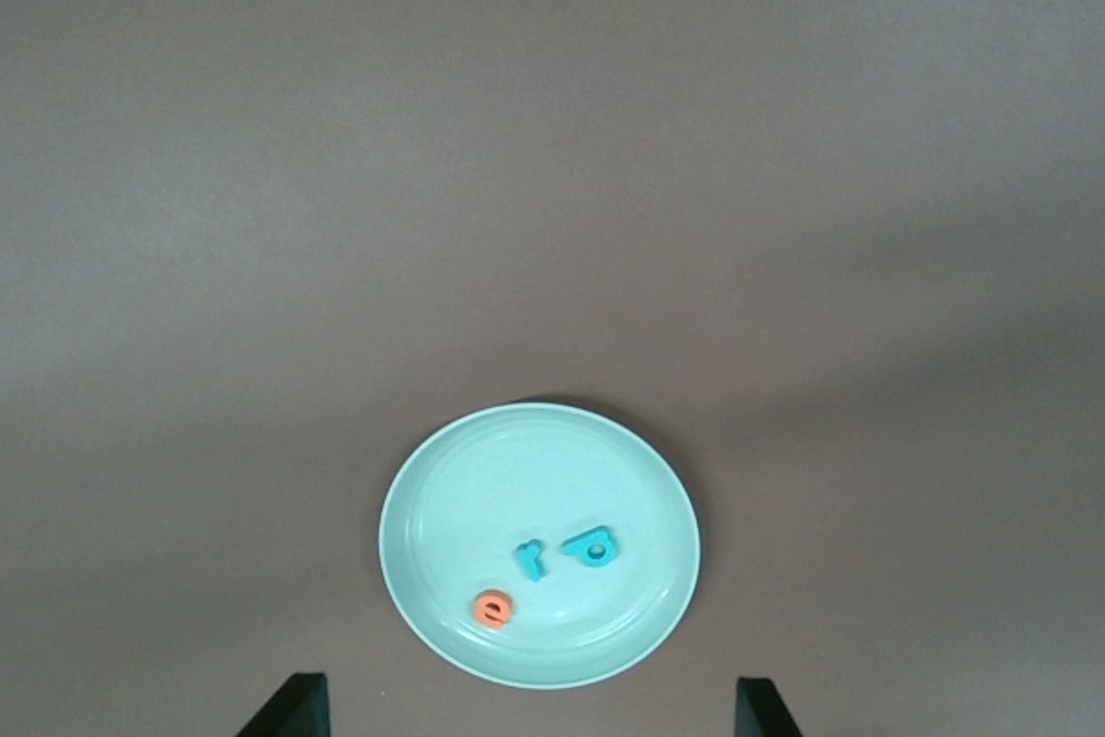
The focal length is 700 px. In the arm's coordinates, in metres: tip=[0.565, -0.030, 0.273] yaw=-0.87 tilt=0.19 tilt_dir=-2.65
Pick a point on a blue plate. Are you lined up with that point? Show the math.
Blue plate: at (537, 507)
Spot straight below the gripper: (579, 410)
Gap right in the picture ~ -0.028 m
Gap up in the picture ~ -0.068 m
Picture right, in the arm's axes = (cos(yaw), sin(yaw)) = (cos(-0.87), sin(-0.87)) = (0.645, -0.764)
Picture up, in the arm's axes = (-sin(yaw), cos(yaw)) = (0.764, 0.645)
Move = gap right * picture right + gap up * picture up = -0.028 * (0.645, -0.764) + (-0.068) * (0.764, 0.645) = (-0.070, -0.022) m
New position = tip + move = (0.565, -0.030) + (-0.070, -0.022) = (0.495, -0.052) m
Length of the move = sqrt((-0.070)**2 + (-0.022)**2) = 0.073 m
Lined up (within 0.02 m)? 0.073 >= 0.02, so no
